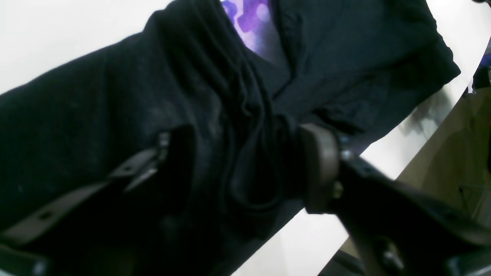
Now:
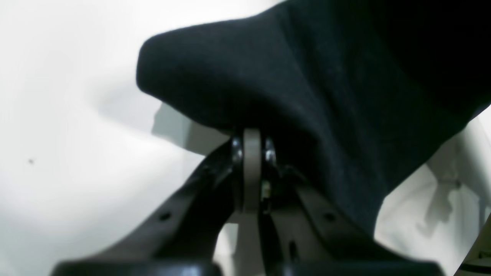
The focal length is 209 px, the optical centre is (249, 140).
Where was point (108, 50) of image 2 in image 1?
out of view
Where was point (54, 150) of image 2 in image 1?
out of view
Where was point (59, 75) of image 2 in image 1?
out of view
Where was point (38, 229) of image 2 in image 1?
out of view
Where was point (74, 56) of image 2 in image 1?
out of view
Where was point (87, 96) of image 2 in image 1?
out of view
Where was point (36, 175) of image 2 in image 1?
out of view
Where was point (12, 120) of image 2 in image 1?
out of view
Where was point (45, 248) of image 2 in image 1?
out of view
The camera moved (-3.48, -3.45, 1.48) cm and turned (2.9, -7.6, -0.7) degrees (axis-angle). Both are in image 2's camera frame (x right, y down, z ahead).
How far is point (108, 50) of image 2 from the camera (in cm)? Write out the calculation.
Same point in image 1: out of view, so can't triangulate
Depth by eye ≈ 12.3 cm
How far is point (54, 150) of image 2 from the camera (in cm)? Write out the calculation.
Same point in image 1: out of view, so can't triangulate
Depth by eye ≈ 10.9 cm
